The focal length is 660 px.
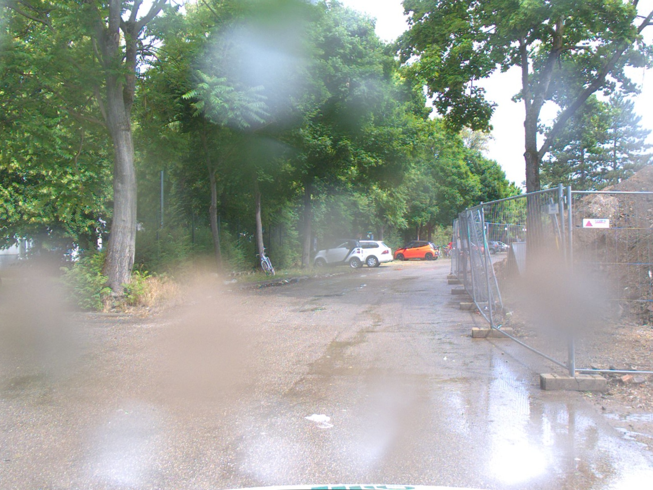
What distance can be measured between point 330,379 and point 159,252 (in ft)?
34.3

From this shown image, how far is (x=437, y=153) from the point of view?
6893 cm

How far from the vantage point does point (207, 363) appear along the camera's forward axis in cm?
826

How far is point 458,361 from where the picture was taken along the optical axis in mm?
8274

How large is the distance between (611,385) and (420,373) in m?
2.07

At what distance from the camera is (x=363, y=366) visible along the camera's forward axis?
802 centimetres

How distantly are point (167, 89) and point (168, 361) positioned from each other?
1051 cm

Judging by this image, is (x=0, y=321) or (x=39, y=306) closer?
(x=0, y=321)

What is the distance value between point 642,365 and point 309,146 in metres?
17.1

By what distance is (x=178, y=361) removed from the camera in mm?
8424

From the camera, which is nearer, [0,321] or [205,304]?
[0,321]

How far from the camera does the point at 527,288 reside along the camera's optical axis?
1335 cm

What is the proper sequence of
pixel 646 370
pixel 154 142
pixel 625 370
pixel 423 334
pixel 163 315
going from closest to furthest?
pixel 625 370, pixel 646 370, pixel 423 334, pixel 163 315, pixel 154 142

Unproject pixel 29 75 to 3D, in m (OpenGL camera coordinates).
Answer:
(-5.80, 3.15, -12.86)

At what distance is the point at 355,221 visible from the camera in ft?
148

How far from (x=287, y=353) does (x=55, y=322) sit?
18.1ft

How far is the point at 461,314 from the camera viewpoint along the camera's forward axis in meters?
12.8

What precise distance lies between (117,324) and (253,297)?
17.7 ft

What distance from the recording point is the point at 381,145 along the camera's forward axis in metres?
26.9

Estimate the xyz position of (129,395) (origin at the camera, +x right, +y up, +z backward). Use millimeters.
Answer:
(-1959, -1425, -6552)

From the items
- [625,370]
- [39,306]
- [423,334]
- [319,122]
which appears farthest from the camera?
[319,122]

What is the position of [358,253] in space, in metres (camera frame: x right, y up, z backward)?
(1.71, -0.43, -35.27)

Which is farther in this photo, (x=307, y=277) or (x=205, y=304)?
(x=307, y=277)
